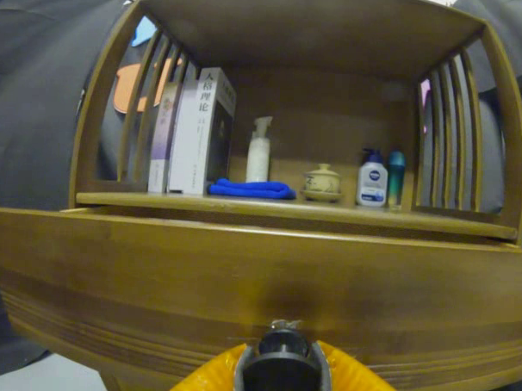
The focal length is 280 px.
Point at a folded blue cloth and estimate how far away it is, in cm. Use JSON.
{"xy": [251, 189], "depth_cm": 44.7}
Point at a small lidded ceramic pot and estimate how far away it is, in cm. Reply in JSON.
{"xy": [321, 182], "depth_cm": 50.7}
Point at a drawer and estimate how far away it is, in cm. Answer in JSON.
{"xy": [288, 294], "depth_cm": 13.2}
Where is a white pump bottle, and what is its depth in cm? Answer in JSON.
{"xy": [370, 180], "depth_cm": 54.5}
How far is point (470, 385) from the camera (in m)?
0.145
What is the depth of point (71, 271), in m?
0.134
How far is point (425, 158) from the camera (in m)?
0.521
